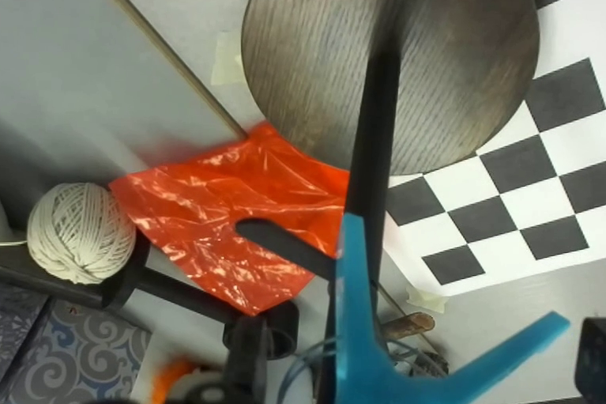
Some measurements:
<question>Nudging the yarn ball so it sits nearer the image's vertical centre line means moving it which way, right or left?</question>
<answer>Right</answer>
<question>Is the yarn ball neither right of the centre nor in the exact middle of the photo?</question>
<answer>Yes</answer>
